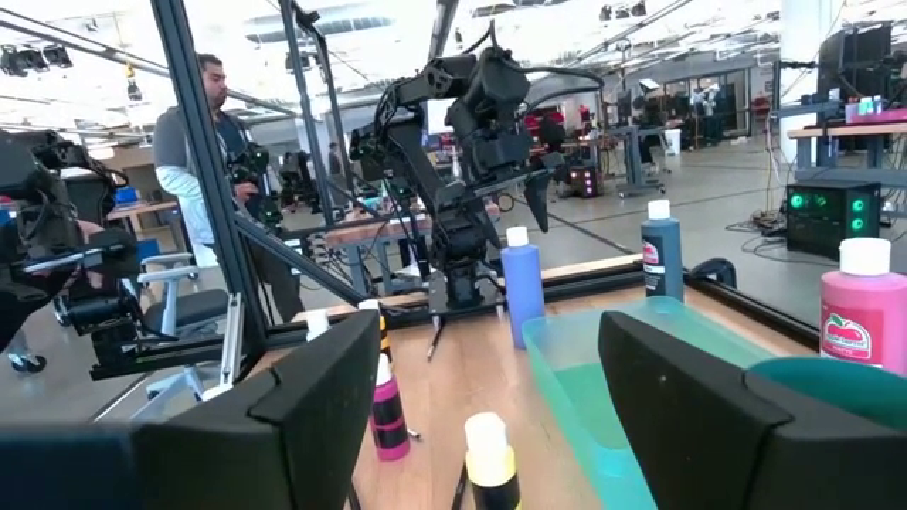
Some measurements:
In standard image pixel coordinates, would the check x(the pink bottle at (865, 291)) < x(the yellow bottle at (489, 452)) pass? No.
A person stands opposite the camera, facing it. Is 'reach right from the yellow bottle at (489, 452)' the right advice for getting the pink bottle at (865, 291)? No.
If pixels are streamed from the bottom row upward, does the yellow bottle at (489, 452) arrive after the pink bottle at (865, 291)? No.
